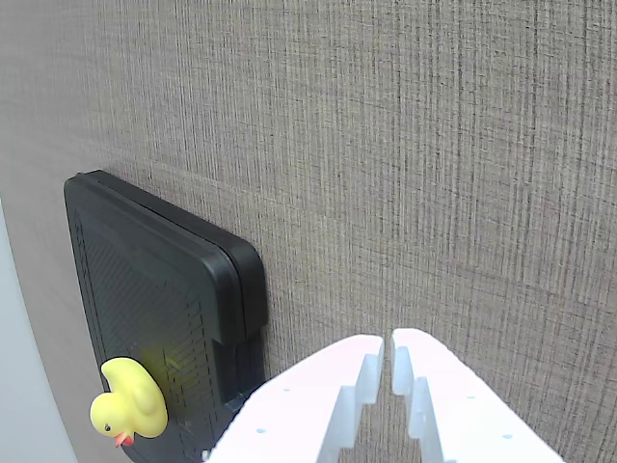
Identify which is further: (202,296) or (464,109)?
(202,296)

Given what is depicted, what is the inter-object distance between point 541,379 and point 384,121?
0.075m

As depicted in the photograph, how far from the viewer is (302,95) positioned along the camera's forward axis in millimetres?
139

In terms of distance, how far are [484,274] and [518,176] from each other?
0.085 ft

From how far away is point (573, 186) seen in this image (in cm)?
10.0

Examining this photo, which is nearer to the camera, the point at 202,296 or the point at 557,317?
the point at 557,317

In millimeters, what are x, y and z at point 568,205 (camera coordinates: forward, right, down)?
(103, 46, -5)

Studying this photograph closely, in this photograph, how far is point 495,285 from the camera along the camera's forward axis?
0.120 meters

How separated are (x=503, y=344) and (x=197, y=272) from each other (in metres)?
0.094

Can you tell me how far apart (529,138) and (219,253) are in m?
0.100

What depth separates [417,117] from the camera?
0.119 m

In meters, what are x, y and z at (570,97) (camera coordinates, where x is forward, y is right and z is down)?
(0.095, 0.045, -0.026)

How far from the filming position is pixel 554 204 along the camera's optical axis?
0.343 ft

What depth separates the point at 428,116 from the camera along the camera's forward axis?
0.117 metres

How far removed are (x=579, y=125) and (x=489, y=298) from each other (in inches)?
1.88

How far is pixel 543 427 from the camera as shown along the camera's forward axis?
122mm

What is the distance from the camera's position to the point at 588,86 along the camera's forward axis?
0.300 ft

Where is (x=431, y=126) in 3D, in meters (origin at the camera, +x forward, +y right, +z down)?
(0.118, 0.019, -0.023)

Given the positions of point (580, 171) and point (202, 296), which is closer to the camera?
point (580, 171)

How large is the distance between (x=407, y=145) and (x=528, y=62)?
3.8 cm

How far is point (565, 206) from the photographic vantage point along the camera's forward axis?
103 mm
